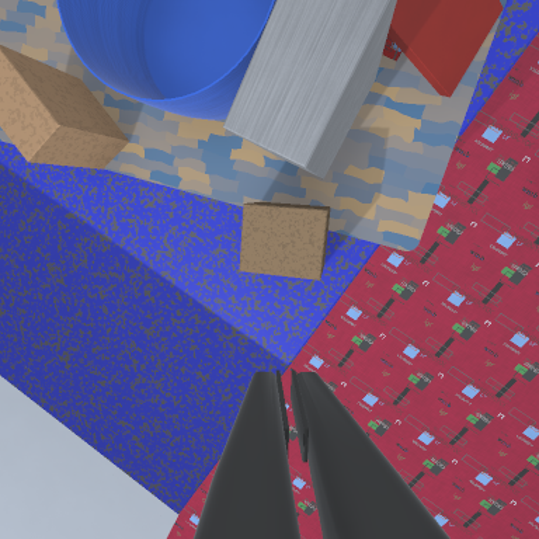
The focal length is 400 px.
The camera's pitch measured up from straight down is 15°.
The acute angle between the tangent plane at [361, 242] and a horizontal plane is 2°.
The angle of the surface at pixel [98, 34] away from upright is 2°.
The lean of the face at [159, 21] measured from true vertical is 90°.
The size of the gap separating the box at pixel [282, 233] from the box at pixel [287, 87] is 0.023 m.
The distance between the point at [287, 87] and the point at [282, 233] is 0.128 m.
